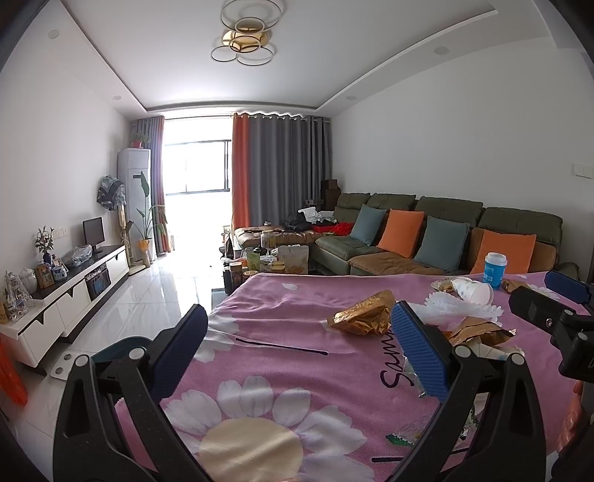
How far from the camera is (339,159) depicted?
11.583 feet

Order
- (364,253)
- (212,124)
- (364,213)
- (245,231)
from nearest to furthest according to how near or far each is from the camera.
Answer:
1. (364,253)
2. (364,213)
3. (245,231)
4. (212,124)

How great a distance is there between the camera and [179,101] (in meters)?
2.499

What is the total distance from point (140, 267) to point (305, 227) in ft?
7.250

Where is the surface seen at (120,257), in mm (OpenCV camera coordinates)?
(-2011, 192, 1983)

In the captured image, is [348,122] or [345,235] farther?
[348,122]

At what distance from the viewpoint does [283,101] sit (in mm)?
3049

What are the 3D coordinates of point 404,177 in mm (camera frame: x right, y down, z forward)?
(1124, -680, 2218)

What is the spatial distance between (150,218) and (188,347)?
11.115ft

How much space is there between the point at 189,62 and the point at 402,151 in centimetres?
247.7

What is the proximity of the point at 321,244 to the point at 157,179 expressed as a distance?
2.629 metres

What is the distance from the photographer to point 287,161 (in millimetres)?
3568

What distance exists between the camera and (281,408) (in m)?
0.160

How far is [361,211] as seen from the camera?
7.844 feet

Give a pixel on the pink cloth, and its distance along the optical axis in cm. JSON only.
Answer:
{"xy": [281, 319], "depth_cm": 31.2}

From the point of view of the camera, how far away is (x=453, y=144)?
1553 mm

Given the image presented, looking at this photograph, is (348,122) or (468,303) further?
(348,122)

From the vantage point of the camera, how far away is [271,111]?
327.9 cm
